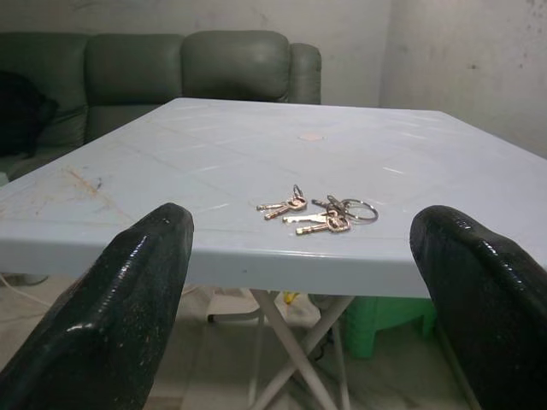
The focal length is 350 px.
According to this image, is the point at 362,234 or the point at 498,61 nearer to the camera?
the point at 362,234

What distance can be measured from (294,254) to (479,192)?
275 mm

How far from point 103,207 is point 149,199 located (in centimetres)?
4.7

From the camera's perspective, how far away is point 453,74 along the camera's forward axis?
1076mm

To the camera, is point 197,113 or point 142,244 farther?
point 197,113

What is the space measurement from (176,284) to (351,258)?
0.228 metres

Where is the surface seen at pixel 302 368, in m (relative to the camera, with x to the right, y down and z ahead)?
(0.053, 0.299, 0.613)

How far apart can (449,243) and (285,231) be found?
0.253 meters

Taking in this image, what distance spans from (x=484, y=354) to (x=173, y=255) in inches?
2.79

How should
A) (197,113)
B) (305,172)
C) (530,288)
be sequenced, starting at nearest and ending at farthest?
(530,288) → (305,172) → (197,113)

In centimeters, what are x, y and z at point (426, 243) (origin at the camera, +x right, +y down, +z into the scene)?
(4.1, 1.2, 9.4)

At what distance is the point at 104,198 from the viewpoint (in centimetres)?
39.0

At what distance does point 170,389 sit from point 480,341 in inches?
40.07

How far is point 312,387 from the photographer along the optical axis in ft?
2.055

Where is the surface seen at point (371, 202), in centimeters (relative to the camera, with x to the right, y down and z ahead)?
(11.1, 0.3, 39.2)

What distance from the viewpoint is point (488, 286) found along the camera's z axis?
68 mm

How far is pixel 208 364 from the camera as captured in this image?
3.240ft

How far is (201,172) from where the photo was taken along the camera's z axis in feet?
1.551

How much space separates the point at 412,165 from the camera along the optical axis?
1.705 feet

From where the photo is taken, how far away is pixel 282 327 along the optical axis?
581mm

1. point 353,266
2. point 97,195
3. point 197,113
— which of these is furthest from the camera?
point 197,113

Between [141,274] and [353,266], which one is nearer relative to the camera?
[141,274]

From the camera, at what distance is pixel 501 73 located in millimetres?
872
